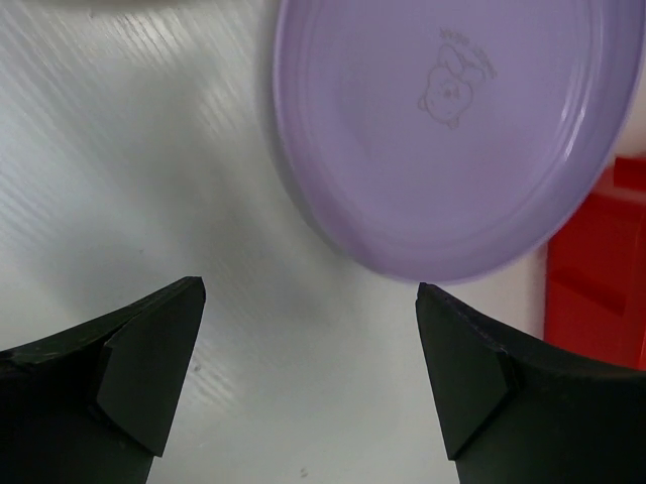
> Give a pixel on a round purple plastic plate, and its distance along the optical axis in mm.
(454, 130), 210 millimetres
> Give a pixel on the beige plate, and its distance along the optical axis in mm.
I can't answer that: there isn't a beige plate in the photo.
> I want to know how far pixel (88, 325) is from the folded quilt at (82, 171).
I can't see the folded quilt here.
